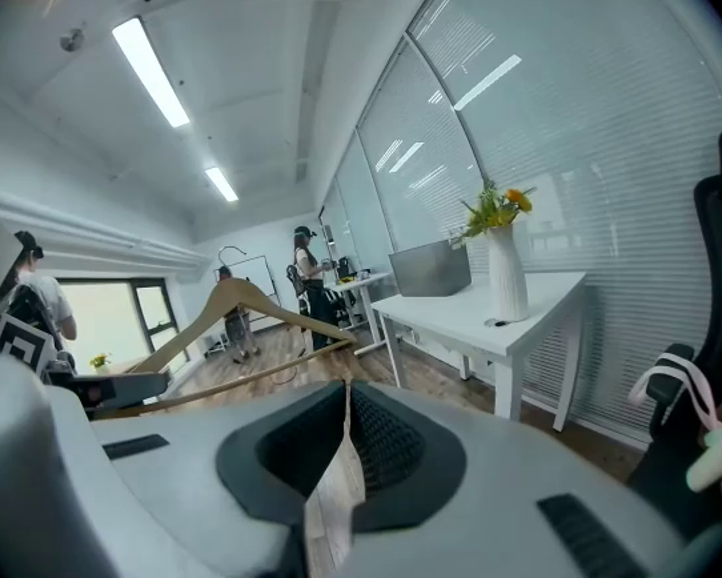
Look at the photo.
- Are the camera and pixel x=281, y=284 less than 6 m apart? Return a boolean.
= True
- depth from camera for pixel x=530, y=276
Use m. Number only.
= 0.72
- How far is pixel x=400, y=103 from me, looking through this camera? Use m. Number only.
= 1.15
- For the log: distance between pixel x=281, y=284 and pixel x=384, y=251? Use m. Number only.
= 3.18
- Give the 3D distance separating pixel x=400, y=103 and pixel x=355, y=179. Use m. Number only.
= 1.18
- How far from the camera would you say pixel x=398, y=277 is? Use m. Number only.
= 1.06
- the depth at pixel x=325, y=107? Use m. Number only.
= 2.25
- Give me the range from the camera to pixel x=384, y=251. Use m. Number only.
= 2.18
